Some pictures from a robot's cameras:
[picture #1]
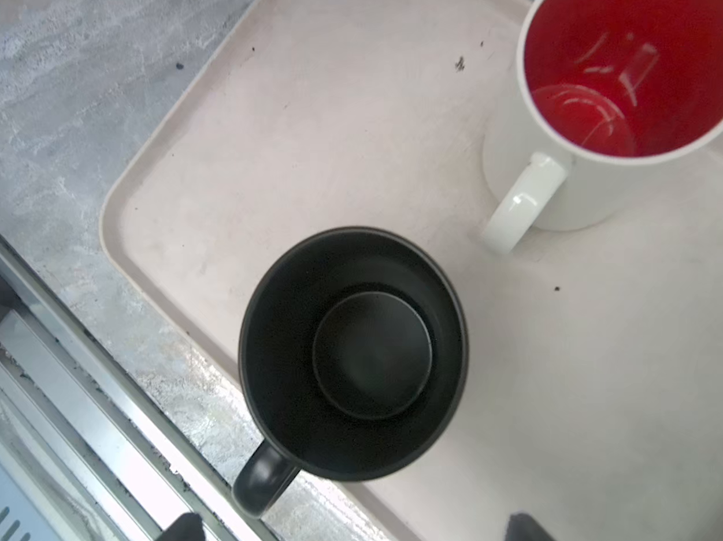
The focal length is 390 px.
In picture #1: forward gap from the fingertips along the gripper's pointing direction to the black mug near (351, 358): 0.129 m
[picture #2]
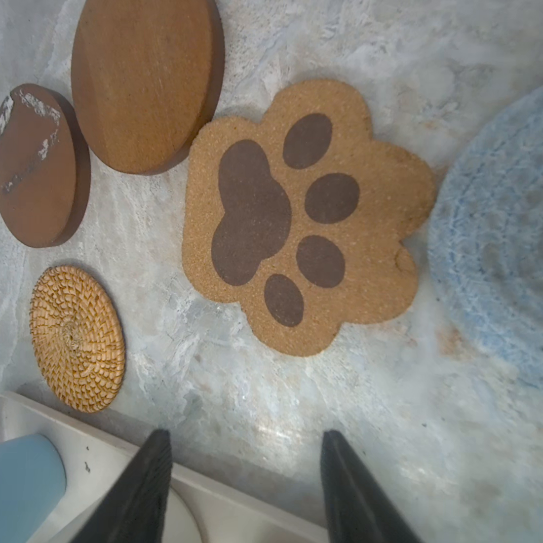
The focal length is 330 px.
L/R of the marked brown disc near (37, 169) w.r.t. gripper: left
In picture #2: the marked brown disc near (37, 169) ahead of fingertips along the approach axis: 0.182 m
